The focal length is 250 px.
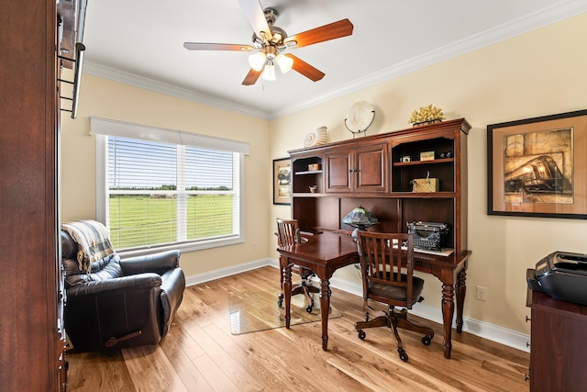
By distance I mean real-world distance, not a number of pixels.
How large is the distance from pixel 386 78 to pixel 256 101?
6.32ft

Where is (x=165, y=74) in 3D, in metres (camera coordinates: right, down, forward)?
(-1.55, -1.46, 3.07)

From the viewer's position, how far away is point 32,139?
0.70 m

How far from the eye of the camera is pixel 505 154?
7.20ft

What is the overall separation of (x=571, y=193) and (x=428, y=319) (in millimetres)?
1657

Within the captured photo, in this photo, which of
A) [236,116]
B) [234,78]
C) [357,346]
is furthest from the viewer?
[236,116]

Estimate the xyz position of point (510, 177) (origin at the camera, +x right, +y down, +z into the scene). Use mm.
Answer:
(1860, -157, 2174)

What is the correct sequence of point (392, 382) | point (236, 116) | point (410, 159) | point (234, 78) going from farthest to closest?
point (236, 116) > point (234, 78) > point (410, 159) > point (392, 382)

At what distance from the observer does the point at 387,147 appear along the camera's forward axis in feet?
8.58

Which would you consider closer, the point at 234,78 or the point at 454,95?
the point at 454,95

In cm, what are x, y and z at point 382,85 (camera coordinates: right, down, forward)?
(106, -132, 304)

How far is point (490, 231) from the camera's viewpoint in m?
2.30

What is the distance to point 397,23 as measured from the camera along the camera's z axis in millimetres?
2145

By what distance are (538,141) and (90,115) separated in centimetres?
433

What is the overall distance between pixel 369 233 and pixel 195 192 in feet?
8.76

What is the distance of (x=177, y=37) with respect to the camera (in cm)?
234

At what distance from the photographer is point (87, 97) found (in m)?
2.79

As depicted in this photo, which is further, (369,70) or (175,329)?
(369,70)

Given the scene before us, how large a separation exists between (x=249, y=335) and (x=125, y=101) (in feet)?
9.85

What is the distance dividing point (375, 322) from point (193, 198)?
9.38 ft

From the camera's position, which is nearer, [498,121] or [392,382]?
[392,382]

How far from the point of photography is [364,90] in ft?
10.5

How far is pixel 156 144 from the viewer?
3334 mm
